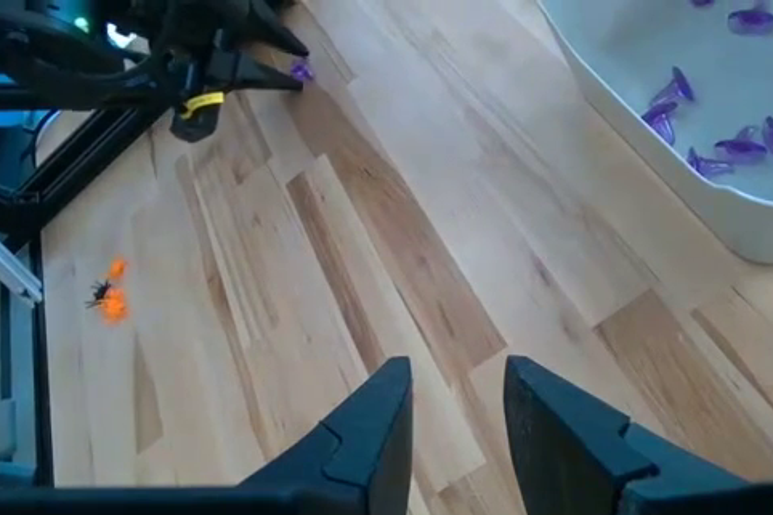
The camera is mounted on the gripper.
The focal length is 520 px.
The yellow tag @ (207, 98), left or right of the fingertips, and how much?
Left 17.1 cm
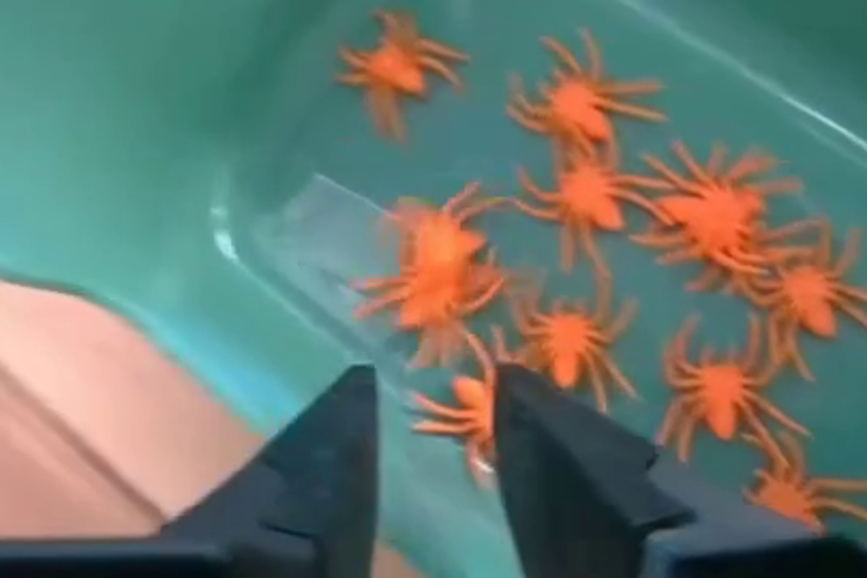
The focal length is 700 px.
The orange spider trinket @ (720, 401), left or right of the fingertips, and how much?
Right 6.2 cm
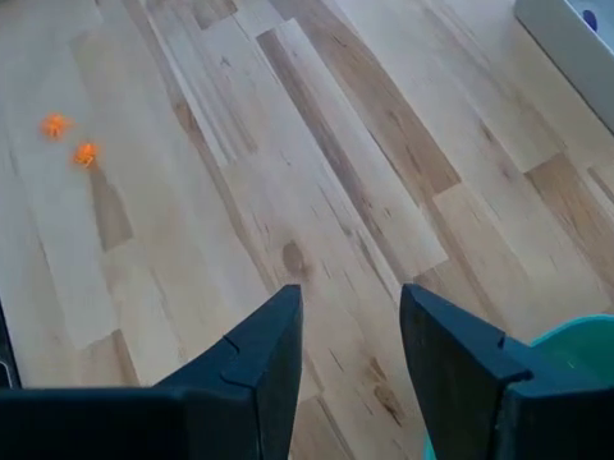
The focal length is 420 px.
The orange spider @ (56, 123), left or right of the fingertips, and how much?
Left 27.4 cm
